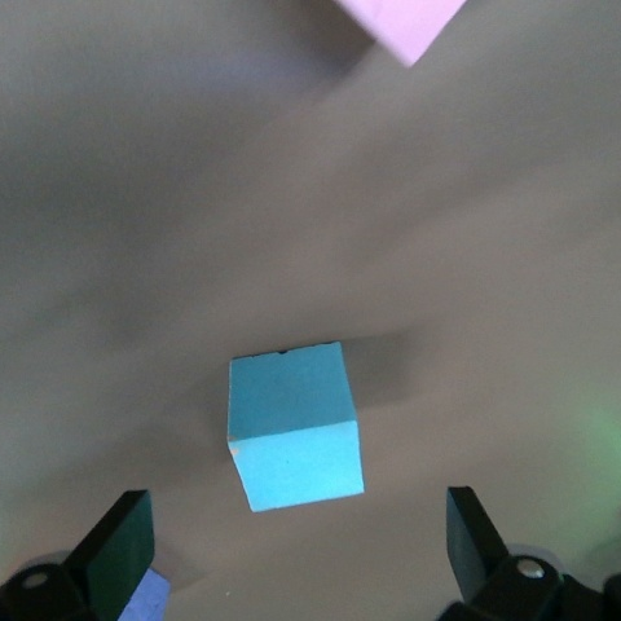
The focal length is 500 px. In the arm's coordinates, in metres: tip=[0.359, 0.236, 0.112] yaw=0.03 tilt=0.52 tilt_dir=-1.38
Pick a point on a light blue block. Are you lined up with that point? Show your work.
Light blue block: pixel (296, 427)
Spot straight below the gripper: (288, 297)
Gap right in the image ≈ 0.000 m
Gap up in the image ≈ -0.037 m
Image right, in the arm's axes = (cos(yaw), sin(yaw)) = (cos(0.03), sin(0.03)) = (1.000, 0.030)
Image up, in the arm's axes = (-sin(yaw), cos(yaw)) = (-0.030, 1.000)
Move = gap right · image right + gap up · image up = 0.000 · (1.000, 0.030) + (-0.037) · (-0.030, 1.000) = (0.001, -0.037) m
Goal = tip + move = (0.359, 0.236) + (0.001, -0.037) = (0.360, 0.199) m
Length of the move = √(0.001² + (-0.037)²) = 0.037 m
Lined up (within 0.02 m)? 0.037 ≥ 0.02, so no
